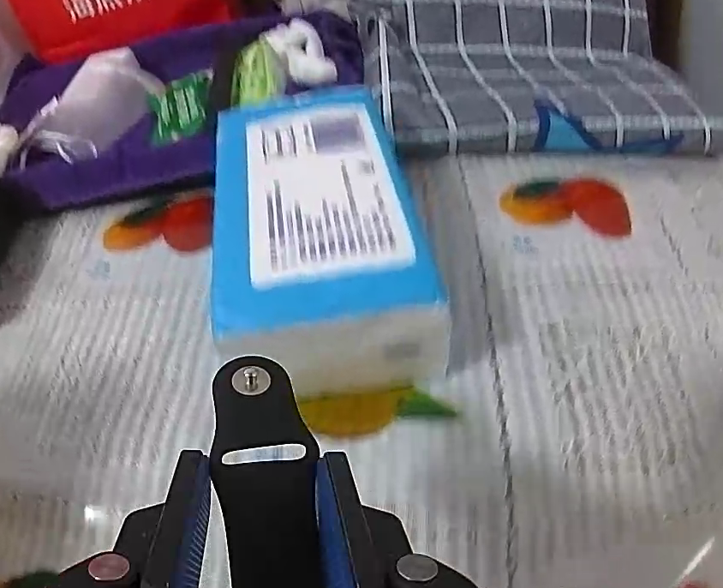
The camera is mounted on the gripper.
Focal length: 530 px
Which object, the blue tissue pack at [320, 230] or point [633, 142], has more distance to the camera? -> Point [633, 142]
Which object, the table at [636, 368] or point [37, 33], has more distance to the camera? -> Point [37, 33]
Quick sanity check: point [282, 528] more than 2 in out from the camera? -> Yes
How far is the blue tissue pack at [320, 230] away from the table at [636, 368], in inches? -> 6.3 in
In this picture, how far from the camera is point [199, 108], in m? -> 0.349 m
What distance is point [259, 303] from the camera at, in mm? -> 192 mm
